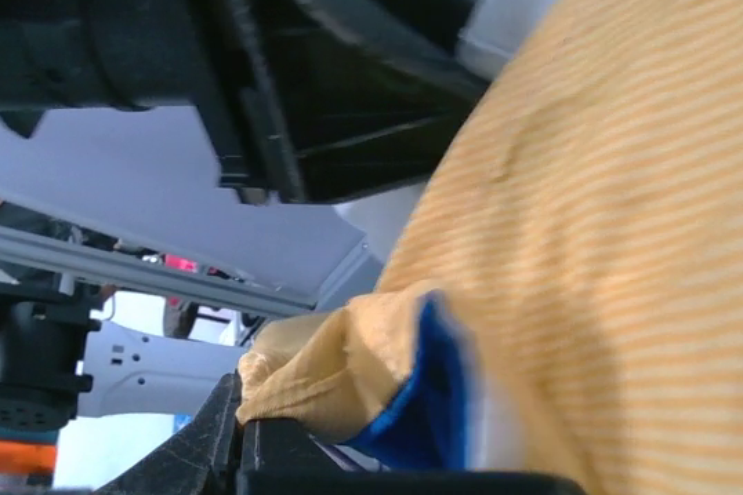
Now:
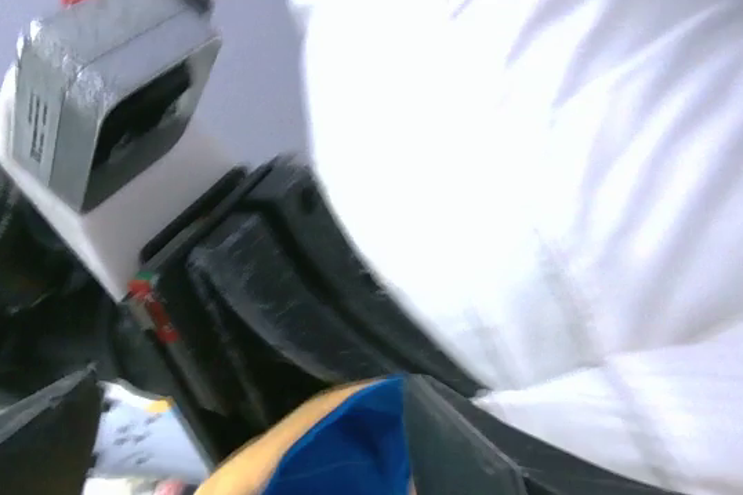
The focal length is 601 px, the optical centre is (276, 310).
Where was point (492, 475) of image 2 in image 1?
on the gripper
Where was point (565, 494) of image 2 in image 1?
on the gripper
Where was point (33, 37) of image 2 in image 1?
out of view
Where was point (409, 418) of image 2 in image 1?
on the gripper
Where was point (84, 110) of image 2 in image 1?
out of view
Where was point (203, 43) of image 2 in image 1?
out of view
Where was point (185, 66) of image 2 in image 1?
out of view
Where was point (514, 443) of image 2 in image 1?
on the gripper
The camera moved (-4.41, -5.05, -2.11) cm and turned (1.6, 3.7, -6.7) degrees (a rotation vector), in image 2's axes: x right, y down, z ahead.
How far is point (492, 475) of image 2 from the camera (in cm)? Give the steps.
Match in image 1: it moves with the camera, so can't triangulate
Estimated depth ≈ 8.2 cm
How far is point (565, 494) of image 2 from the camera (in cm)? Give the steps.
Match in image 1: it moves with the camera, so can't triangulate
Estimated depth ≈ 6.8 cm
